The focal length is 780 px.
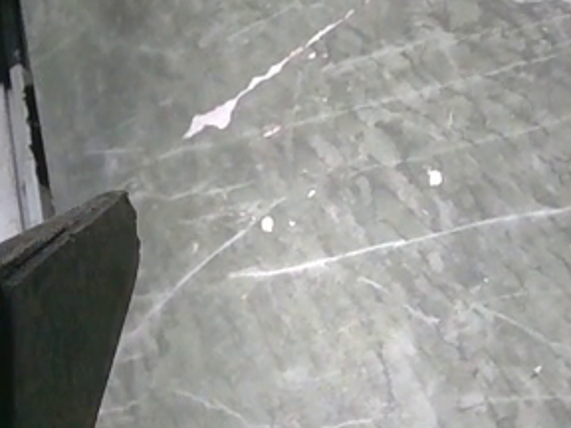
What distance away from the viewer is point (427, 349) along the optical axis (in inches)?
13.34

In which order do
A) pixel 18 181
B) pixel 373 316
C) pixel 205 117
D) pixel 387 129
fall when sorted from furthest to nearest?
1. pixel 18 181
2. pixel 205 117
3. pixel 387 129
4. pixel 373 316

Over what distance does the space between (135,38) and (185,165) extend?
115 millimetres

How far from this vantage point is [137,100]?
498 mm

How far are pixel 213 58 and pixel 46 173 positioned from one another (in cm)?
14.4

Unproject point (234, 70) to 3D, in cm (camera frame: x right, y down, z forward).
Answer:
(-2.9, -8.4, 45.8)

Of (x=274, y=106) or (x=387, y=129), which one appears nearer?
(x=387, y=129)

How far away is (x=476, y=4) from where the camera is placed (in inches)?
14.75

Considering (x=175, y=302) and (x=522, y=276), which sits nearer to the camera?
(x=522, y=276)

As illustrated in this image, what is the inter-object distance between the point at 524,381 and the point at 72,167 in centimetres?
32.1

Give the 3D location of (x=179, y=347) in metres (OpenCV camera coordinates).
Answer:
(-0.052, 0.066, 0.419)

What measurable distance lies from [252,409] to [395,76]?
0.174 m

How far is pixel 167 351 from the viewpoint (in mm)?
422

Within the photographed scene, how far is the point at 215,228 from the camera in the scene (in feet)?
1.407

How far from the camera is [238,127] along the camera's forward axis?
1.449ft

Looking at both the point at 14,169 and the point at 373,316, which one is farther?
the point at 14,169

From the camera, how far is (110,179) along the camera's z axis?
1.605 ft

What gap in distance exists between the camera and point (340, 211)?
386 millimetres

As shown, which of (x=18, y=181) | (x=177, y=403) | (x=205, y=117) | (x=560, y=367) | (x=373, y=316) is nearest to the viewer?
(x=560, y=367)

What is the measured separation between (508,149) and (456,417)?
0.383 feet

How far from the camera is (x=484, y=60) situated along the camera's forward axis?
363mm

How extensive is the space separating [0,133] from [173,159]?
171 mm

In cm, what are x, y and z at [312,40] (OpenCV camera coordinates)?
(1.5, -9.7, 43.0)
